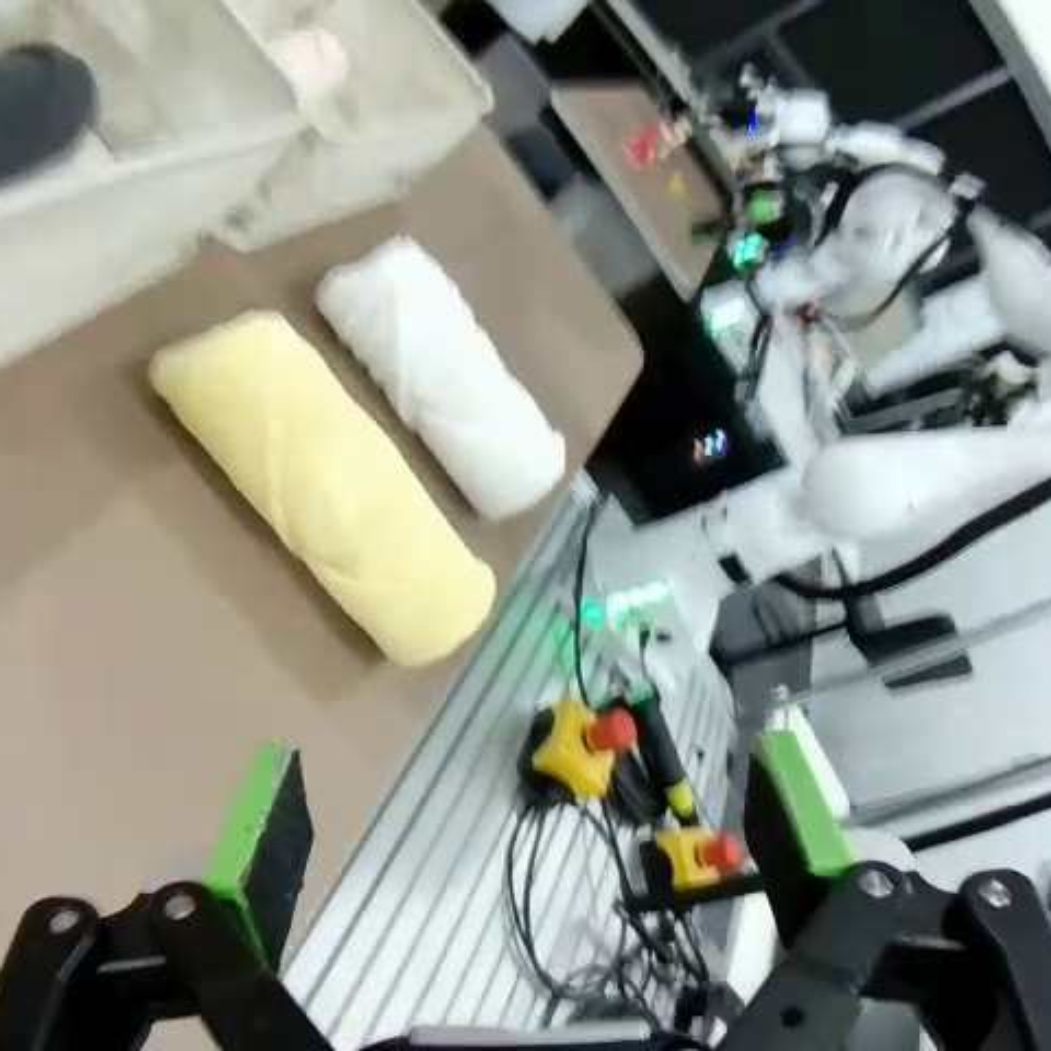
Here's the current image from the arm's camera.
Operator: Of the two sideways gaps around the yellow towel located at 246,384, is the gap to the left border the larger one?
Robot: no
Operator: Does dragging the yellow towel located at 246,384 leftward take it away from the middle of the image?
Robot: yes
